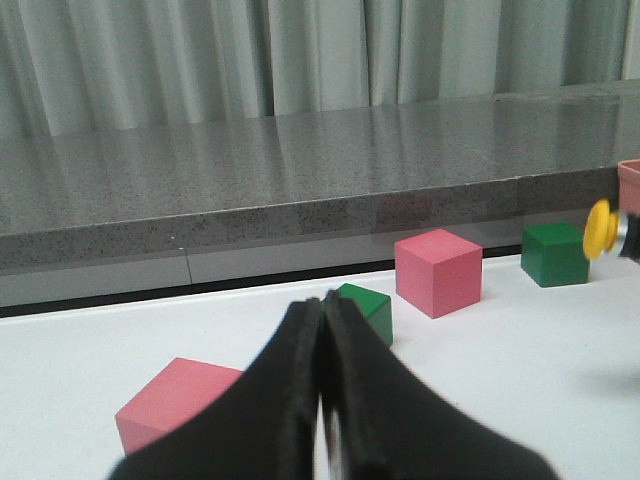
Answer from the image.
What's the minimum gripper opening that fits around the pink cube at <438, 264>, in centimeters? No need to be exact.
Around 8 centimeters
